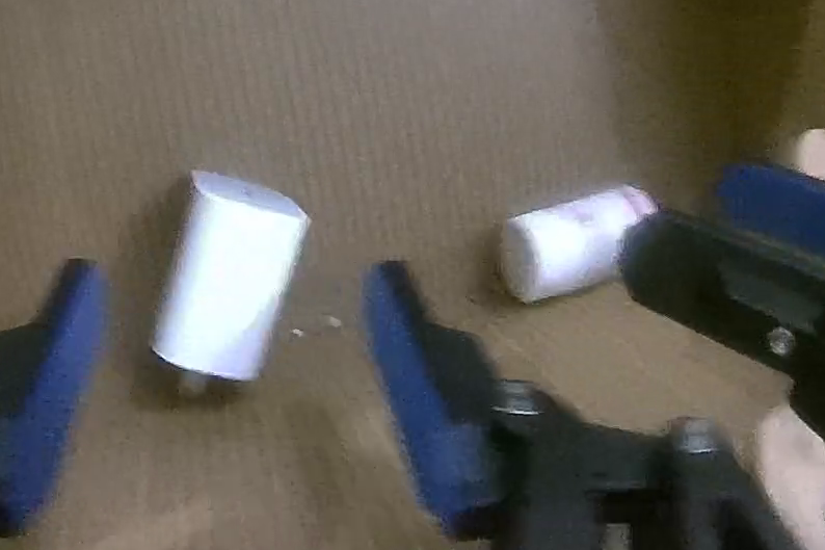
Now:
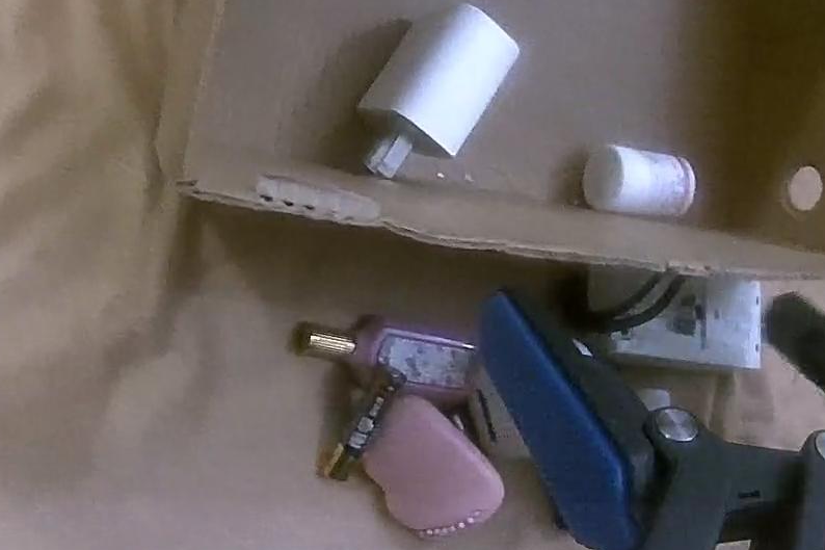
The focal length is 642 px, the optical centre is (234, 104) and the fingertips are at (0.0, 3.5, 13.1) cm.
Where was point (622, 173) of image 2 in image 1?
[539, 252]
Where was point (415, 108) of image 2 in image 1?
[177, 346]
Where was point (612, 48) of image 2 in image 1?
[500, 79]
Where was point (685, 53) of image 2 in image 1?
[617, 30]
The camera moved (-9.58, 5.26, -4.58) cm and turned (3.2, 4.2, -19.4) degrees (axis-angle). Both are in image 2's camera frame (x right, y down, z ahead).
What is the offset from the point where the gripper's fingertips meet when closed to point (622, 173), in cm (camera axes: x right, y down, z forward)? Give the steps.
Match in image 1: (539, 252)
Lens distortion: too large to triangulate
Depth ≈ 21.1 cm
Right of the camera ≈ 14.8 cm
Down from the camera ≈ 2.6 cm
Offset = (right, down, depth) - fingertips = (14.8, 2.6, 21.1) - (0.0, 3.5, 13.1) = (14.8, -0.9, 8.0) cm
Is that point where the fingertips would close? no
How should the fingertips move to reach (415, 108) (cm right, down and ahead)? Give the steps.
Match in image 1: (177, 346)
Lens distortion: small
Corrected for the turn = (177, 346) rotated by (-3.2, -4.2, 19.4) degrees = (42, 349)
Disparity in x = 42 - 415 = -373 px
Pixels from centre = 42 - 234 = -192 px
Depth = (focal length · move right - pixels from centre · move ahead) / disparity = (642 · (-9.58) - (-192) · (-4.58)) / (-373) = (-6150.36 - 879.36) / (-373) = -7029.72 / (-373) = 18.8 cm
Right of the camera = (x - centre x) · depth / focal length = (415 - 234) · 18.8 / 642 = 5.3 cm
Down from the camera = (y - centre y) · depth / focal length = (108 - 104) · 18.8 / 642 = 0.1 cm
Offset = (right, down, depth) - fingertips = (5.3, 0.1, 18.8) - (0.0, 3.5, 13.1) = (5.3, -3.4, 5.7) cm
Is that point where the fingertips would close? no
